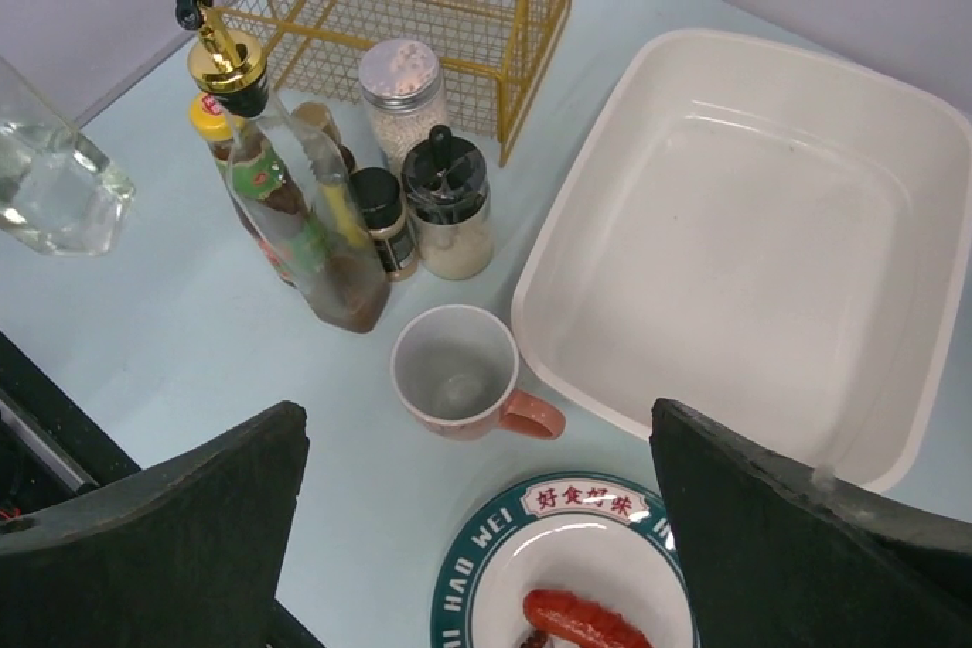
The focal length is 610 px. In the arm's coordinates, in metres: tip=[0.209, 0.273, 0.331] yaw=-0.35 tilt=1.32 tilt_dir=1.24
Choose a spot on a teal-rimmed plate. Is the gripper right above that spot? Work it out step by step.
Teal-rimmed plate: pixel (572, 531)
Spot straight below the gripper: (512, 549)
Offset right in the picture ≈ 0.042 m
Offset up in the picture ≈ 0.012 m
Picture right, in the arm's axes = (cos(yaw), sin(yaw)) = (cos(-0.35), sin(-0.35)) = (0.939, -0.343)
Picture up, in the arm's axes = (-sin(yaw), cos(yaw)) = (0.343, 0.939)
Move = offset right × picture right + offset up × picture up = 0.042 × (0.939, -0.343) + 0.012 × (0.343, 0.939) = (0.044, -0.003) m
Goal = tip + move = (0.209, 0.273) + (0.044, -0.003) = (0.253, 0.270) m
Length of the move = √(0.044² + (-0.003)²) = 0.044 m
Lined up (within 0.02 m)? 0.044 ≥ 0.02, so no
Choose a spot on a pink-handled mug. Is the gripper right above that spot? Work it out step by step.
Pink-handled mug: pixel (454, 354)
Spot straight below the gripper: (512, 549)
Offset right in the picture ≈ -0.038 m
Offset up in the picture ≈ 0.131 m
Picture right, in the arm's axes = (cos(yaw), sin(yaw)) = (cos(-0.35), sin(-0.35)) = (0.939, -0.343)
Picture up, in the arm's axes = (-sin(yaw), cos(yaw)) = (0.343, 0.939)
Move = offset right × picture right + offset up × picture up = -0.038 × (0.939, -0.343) + 0.131 × (0.343, 0.939) = (0.009, 0.136) m
Goal = tip + move = (0.209, 0.273) + (0.009, 0.136) = (0.218, 0.409) m
Length of the move = √(0.009² + 0.136²) = 0.136 m
Lined up (within 0.02 m)? 0.136 ≥ 0.02, so no
